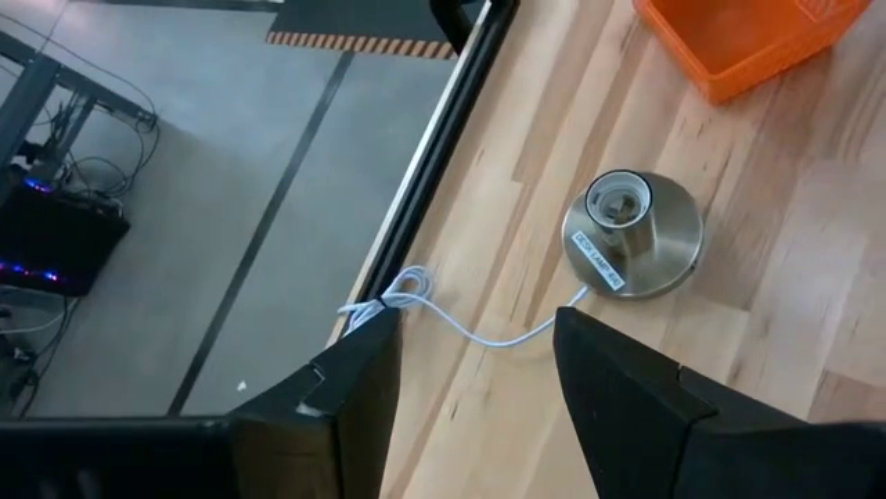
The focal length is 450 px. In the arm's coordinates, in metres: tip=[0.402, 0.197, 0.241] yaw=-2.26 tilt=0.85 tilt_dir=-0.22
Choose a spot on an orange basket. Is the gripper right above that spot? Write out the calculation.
Orange basket: pixel (737, 40)
Spot straight below the gripper: (625, 397)
Offset right in the picture ≈ 0.124 m
Offset up in the picture ≈ 0.262 m
Picture right, in the arm's axes = (cos(yaw), sin(yaw)) = (cos(-2.26), sin(-2.26)) = (-0.636, -0.772)
Picture up, in the arm's axes = (-sin(yaw), cos(yaw)) = (0.772, -0.636)
Move = offset right × picture right + offset up × picture up = 0.124 × (-0.636, -0.772) + 0.262 × (0.772, -0.636) = (0.123, -0.262) m
Goal = tip + move = (0.402, 0.197) + (0.123, -0.262) = (0.525, -0.065) m
Distance to move = √(0.123² + (-0.262)²) = 0.289 m
Lined up (within 0.02 m)? 0.289 ≥ 0.02, so no
